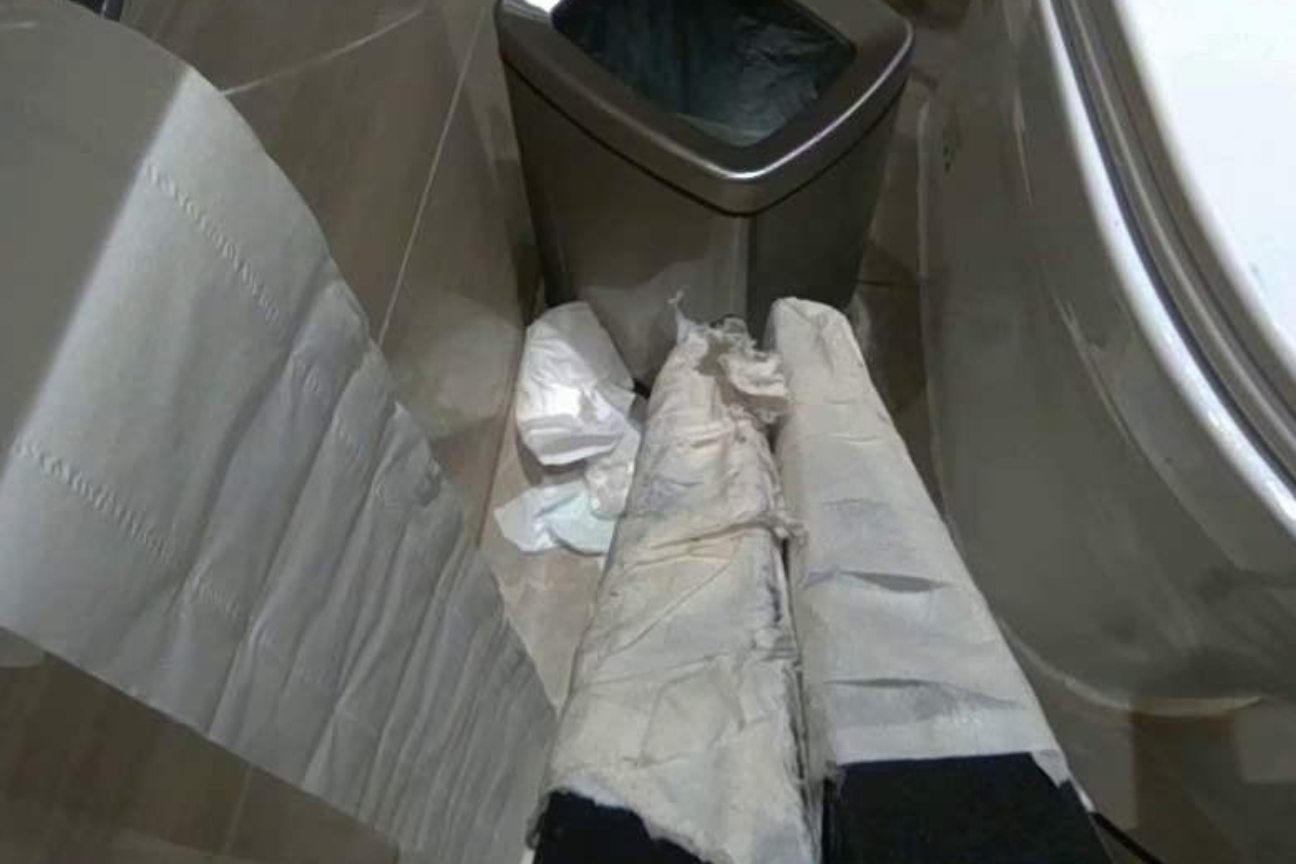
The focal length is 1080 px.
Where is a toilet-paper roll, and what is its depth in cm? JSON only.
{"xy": [42, 418], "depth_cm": 15.9}
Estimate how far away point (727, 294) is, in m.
0.669
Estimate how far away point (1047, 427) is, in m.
0.636
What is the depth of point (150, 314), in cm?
17.9
